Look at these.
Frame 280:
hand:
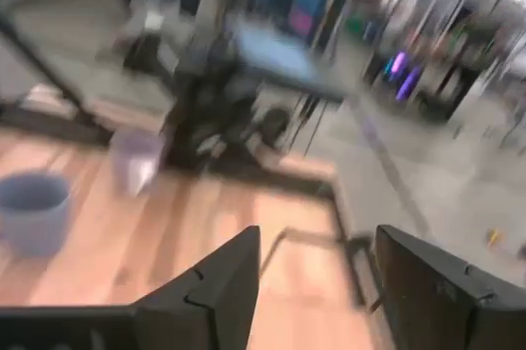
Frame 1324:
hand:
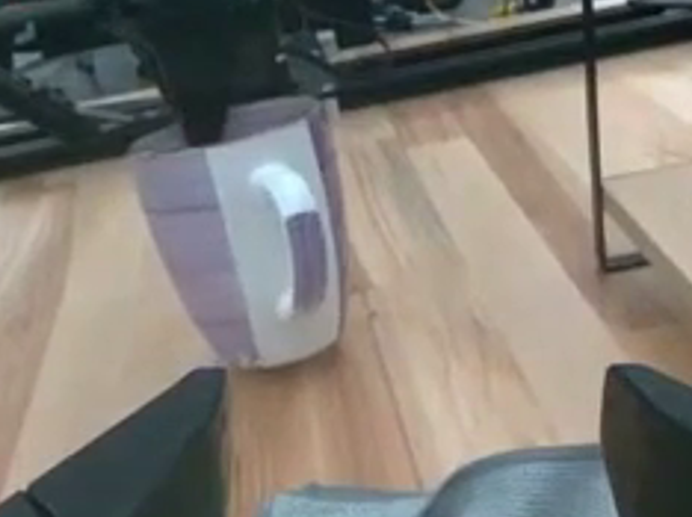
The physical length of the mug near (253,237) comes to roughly 10.9cm.
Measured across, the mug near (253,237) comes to 7.5cm.
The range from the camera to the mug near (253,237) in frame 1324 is 38.3cm.
